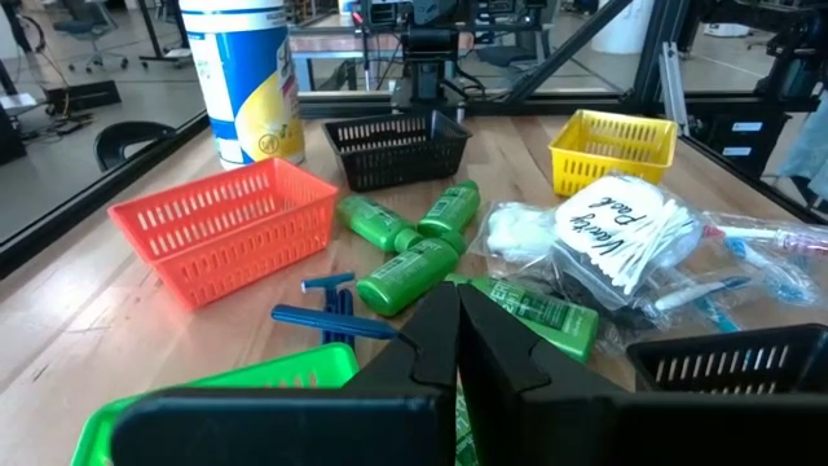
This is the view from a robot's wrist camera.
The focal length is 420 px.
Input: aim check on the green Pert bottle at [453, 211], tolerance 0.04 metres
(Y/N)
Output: N
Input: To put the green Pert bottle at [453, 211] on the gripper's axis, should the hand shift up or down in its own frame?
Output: down
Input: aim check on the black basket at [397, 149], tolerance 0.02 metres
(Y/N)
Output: N
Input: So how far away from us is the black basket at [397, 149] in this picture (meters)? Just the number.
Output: 0.458
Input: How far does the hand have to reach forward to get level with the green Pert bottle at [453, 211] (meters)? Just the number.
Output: 0.272
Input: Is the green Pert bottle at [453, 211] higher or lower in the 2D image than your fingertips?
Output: higher
